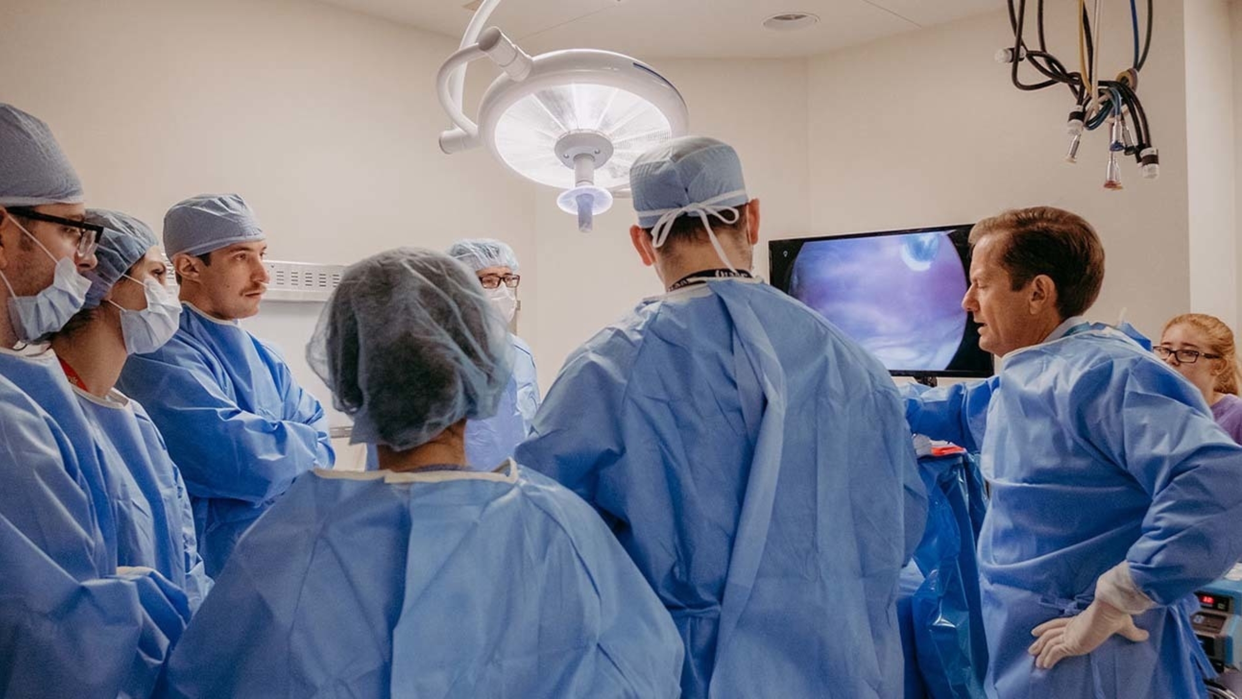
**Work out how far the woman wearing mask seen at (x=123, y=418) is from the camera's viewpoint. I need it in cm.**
approximately 187.2 cm

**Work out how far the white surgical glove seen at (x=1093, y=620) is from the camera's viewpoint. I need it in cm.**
approximately 175.9 cm

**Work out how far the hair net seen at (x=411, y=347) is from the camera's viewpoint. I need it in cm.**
approximately 138.8 cm

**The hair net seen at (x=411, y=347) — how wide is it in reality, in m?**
approximately 0.244 m

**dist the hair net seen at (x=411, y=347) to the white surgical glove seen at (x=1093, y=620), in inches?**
approximately 47.0 in

